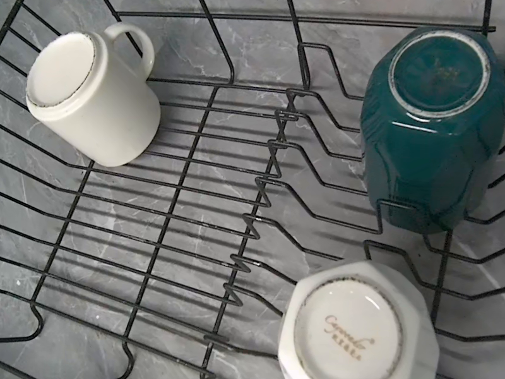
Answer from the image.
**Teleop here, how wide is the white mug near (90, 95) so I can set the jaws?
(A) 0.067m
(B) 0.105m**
B

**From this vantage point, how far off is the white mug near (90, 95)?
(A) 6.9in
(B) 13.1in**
B

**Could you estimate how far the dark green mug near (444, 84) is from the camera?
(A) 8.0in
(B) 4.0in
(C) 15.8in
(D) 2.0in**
A

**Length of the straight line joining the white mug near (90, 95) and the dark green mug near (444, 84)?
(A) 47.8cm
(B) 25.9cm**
B

